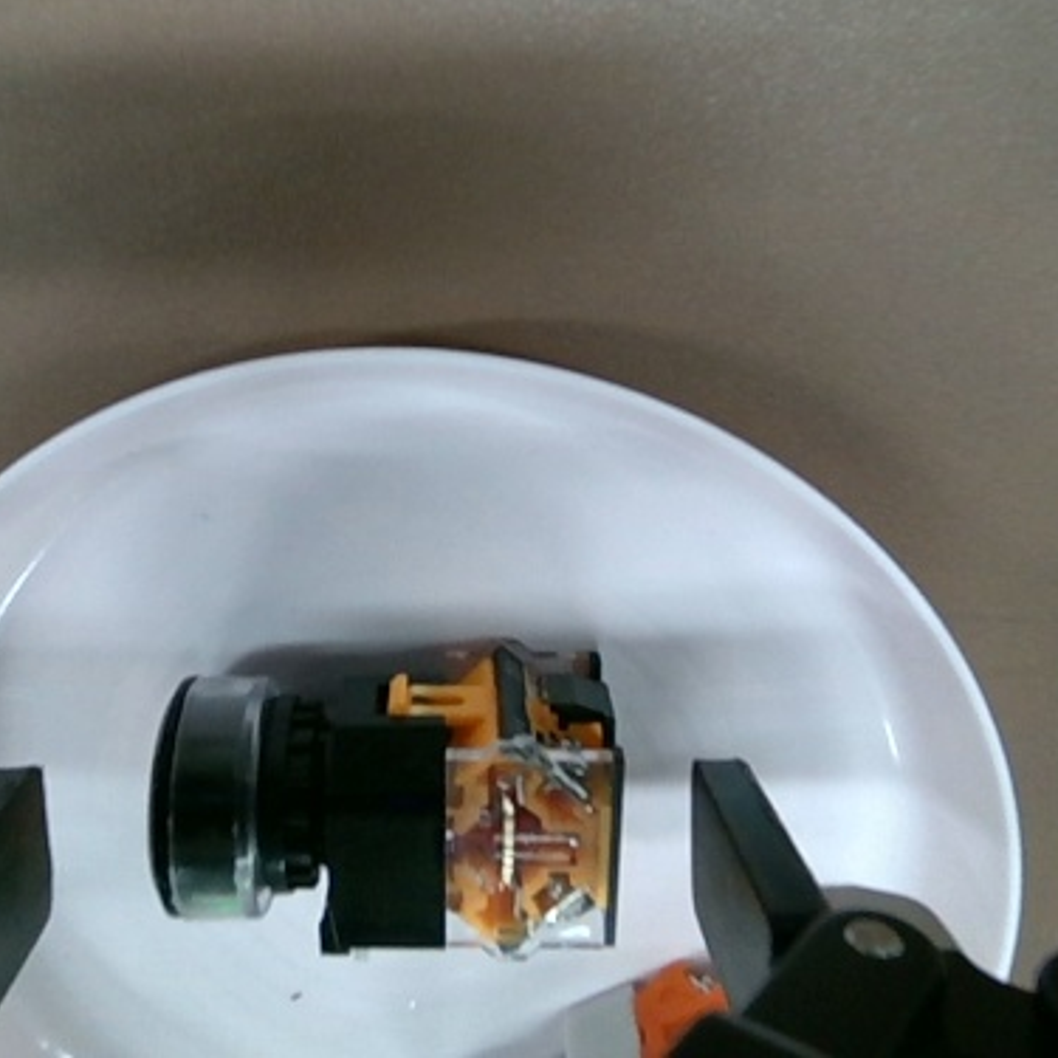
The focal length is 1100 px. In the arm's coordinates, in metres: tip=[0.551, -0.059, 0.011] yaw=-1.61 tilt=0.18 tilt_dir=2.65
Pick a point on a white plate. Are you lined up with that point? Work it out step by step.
White plate: pixel (368, 495)
Where the gripper would land: (369, 782)
Gap right in the image ≈ -0.001 m
Gap up in the image ≈ 0.041 m
Image right, in the arm's axes = (cos(yaw), sin(yaw)) = (cos(-1.61), sin(-1.61)) = (-0.039, -0.999)
Image up, in the arm's axes = (-sin(yaw), cos(yaw)) = (0.999, -0.039)
Move = gap right × image right + gap up × image up = -0.001 × (-0.039, -0.999) + 0.041 × (0.999, -0.039) = (0.041, -0.001) m
Target = tip + move = (0.551, -0.059) + (0.041, -0.001) = (0.592, -0.060) m
Distance to move = √(0.041² + (-0.001)²) = 0.041 m
Lined up (within 0.02 m)? 0.041 ≥ 0.02, so no
